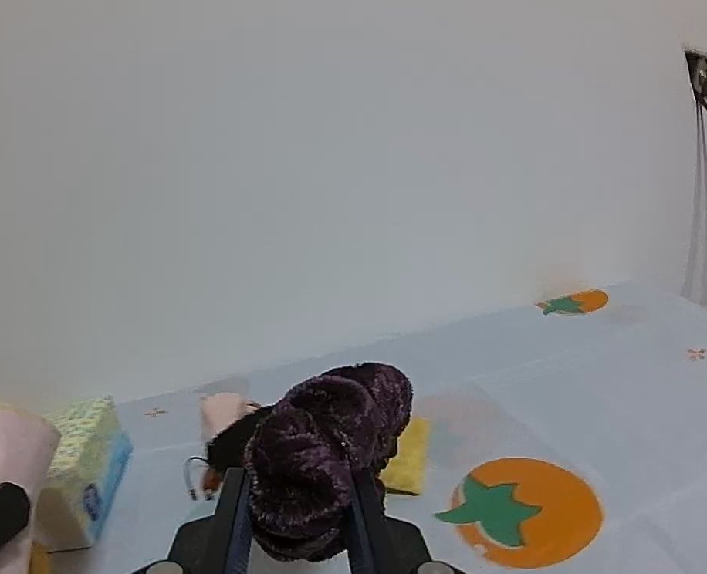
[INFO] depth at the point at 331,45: 39 centimetres.
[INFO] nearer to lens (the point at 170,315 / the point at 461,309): The point at 170,315.
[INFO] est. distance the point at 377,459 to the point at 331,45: 38 centimetres.
